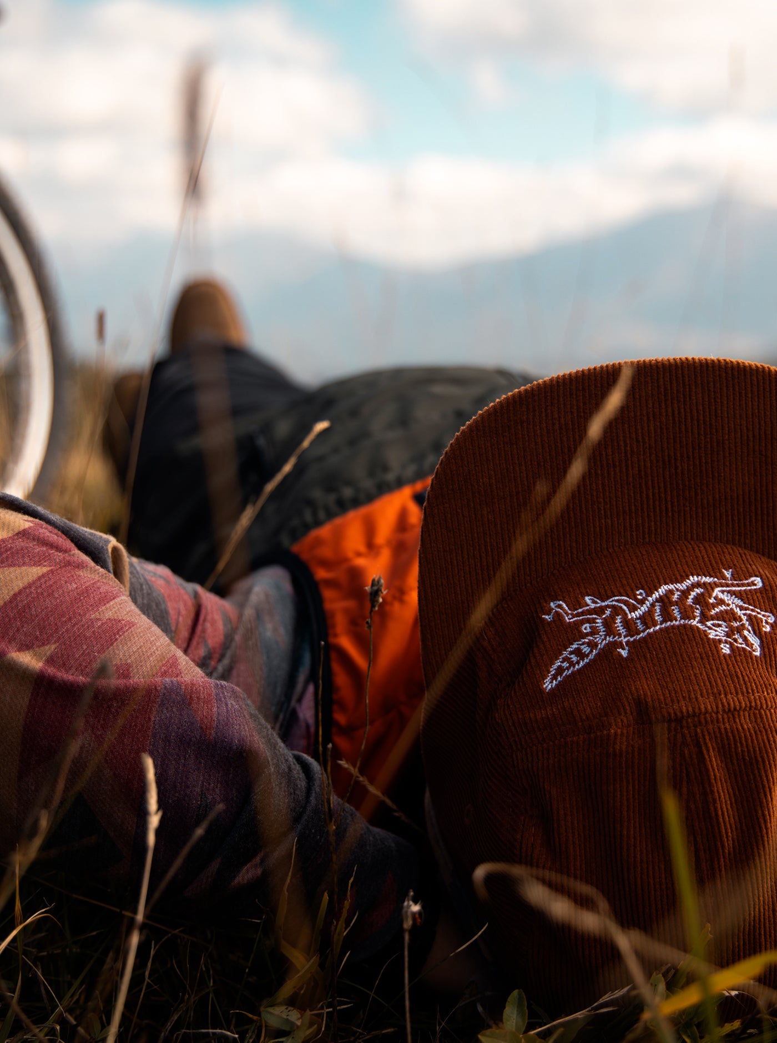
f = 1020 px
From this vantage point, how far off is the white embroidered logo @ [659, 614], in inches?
15.2 inches
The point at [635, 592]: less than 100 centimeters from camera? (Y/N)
Y
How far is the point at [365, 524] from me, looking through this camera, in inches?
22.1 inches
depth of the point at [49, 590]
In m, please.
0.397 meters
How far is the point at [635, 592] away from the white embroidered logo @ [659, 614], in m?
0.013 meters
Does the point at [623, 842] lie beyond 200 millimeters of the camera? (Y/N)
Y
